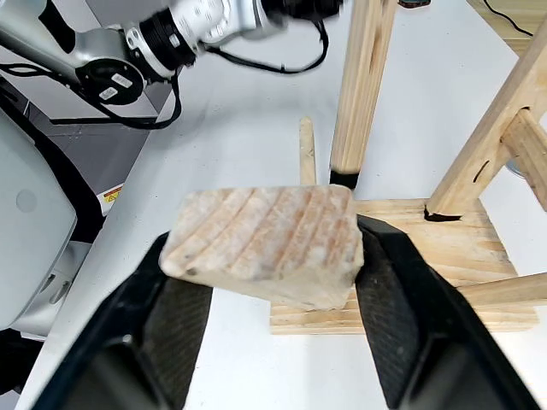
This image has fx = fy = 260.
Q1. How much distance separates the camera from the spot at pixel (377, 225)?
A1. roughly 8.0 cm

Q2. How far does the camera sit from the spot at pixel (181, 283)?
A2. roughly 6.4 cm

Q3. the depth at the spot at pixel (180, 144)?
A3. roughly 43.3 cm

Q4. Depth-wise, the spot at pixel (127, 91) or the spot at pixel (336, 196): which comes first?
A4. the spot at pixel (336, 196)

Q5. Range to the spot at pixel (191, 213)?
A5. roughly 7.3 cm

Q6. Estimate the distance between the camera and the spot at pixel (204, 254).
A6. roughly 6.3 cm

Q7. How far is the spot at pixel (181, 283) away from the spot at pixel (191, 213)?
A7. roughly 1.9 cm

